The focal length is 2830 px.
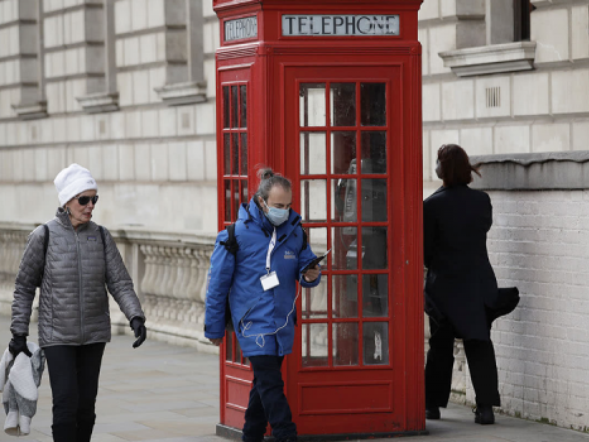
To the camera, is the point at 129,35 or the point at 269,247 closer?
the point at 269,247

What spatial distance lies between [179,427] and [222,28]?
266 cm

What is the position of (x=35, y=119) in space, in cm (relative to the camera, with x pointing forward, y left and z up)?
(4250, 388, 152)

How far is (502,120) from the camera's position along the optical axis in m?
22.4

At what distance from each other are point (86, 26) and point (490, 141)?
16472 millimetres

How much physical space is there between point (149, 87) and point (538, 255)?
18.8 m

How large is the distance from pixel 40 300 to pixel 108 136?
24.2 meters

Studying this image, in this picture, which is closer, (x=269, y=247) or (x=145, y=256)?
(x=269, y=247)

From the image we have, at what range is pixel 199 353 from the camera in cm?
2556

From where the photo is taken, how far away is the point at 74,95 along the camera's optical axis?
130 ft

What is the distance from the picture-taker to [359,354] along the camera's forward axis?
16016mm

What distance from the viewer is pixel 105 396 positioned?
20625mm

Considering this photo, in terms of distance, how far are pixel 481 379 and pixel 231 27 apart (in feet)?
8.79

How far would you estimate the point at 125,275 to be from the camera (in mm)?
13883

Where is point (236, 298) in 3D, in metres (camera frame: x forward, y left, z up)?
(14.16, 0.29, -0.39)

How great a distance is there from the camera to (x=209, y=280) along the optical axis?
14195mm

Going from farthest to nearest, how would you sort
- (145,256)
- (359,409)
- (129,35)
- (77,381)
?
(129,35)
(145,256)
(359,409)
(77,381)

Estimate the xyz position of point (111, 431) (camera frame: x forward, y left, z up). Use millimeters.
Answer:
(17562, 1135, -1305)

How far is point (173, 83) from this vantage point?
3444 centimetres

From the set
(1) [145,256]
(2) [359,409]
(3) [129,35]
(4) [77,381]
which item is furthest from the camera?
(3) [129,35]

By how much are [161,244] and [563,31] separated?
7625 millimetres

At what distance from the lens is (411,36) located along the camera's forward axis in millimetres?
15859

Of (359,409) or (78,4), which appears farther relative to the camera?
(78,4)
